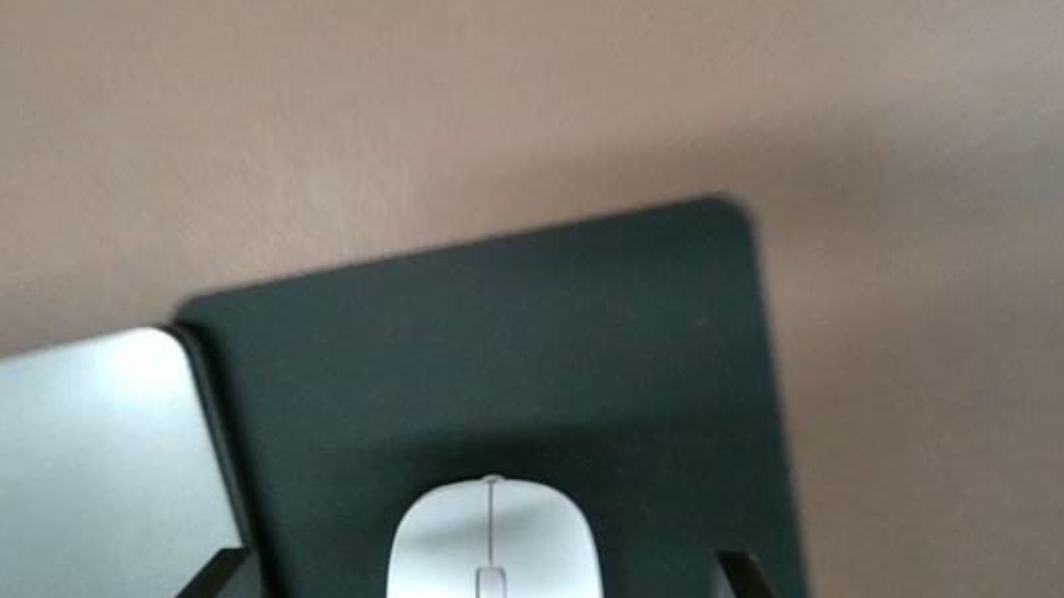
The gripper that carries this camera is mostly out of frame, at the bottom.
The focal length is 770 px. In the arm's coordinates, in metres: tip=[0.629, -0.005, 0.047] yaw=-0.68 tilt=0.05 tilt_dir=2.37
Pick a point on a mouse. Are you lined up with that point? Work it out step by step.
Mouse: pixel (494, 573)
Spot straight below the gripper: (499, 532)
Offset right in the image ≈ -0.001 m
Offset up in the image ≈ -0.010 m
Image right, in the arm's axes = (cos(yaw), sin(yaw)) = (cos(-0.68), sin(-0.68)) = (0.778, -0.629)
Image up, in the arm's axes = (-sin(yaw), cos(yaw)) = (0.629, 0.778)
Move = offset right × image right + offset up × image up = -0.001 × (0.778, -0.629) + (-0.010) × (0.629, 0.778) = (-0.007, -0.007) m
Goal = tip + move = (0.629, -0.005) + (-0.007, -0.007) = (0.622, -0.012) m
Length of the move = √((-0.007)² + (-0.007)²) = 0.010 m
Lined up (within 0.02 m)? 0.010 < 0.02, so yes
